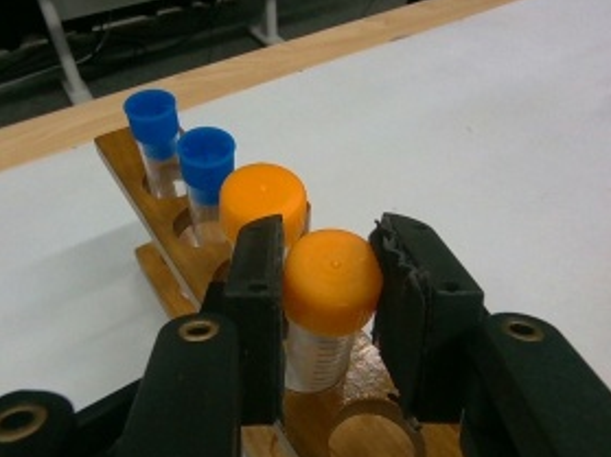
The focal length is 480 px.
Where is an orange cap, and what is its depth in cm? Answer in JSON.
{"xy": [333, 278], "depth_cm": 8.4}
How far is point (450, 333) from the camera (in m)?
0.074
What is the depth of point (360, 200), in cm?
30.0
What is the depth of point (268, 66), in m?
0.468
